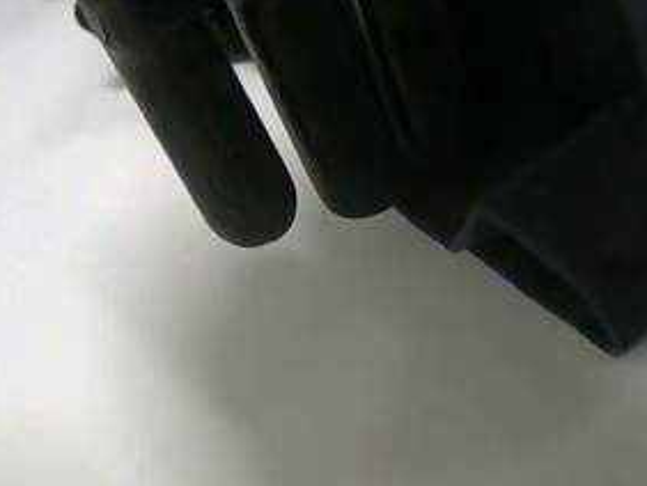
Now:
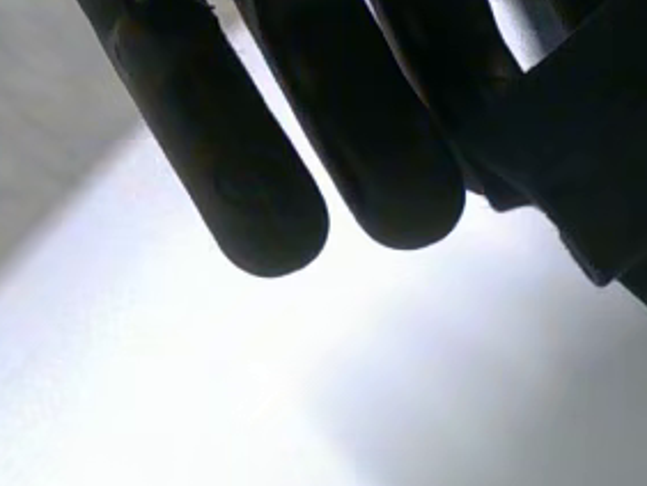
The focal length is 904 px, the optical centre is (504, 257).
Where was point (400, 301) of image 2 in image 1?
[60, 76]
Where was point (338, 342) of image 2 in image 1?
out of view
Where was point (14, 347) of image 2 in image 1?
out of view
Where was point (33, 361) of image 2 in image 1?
out of view
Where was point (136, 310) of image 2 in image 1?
out of view
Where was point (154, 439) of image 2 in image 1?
out of view
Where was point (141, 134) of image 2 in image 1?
out of view
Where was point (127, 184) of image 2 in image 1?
out of view
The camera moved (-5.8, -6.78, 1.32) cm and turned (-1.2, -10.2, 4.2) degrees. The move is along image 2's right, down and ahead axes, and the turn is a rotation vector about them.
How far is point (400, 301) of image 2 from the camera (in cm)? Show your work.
In image 1: (60, 76)
Lens distortion: small
Without the rotation = (60, 76) rotated by (1.2, 10.2, -4.2) degrees = (232, 94)
Disparity in y = 94 - 301 = -207 px
Pixels from centre = 94 - 257 = -163 px
Depth = (focal length · move down - pixels from centre · move ahead) / disparity = (904 · (-6.78) - (-163) · 1.32) / (-207) = (-6129.12 - (-215.16)) / (-207) = -5913.96 / (-207) = 28.6 cm
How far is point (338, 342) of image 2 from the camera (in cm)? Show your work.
In image 1: out of view, so can't triangulate
Depth ≈ 29.0 cm
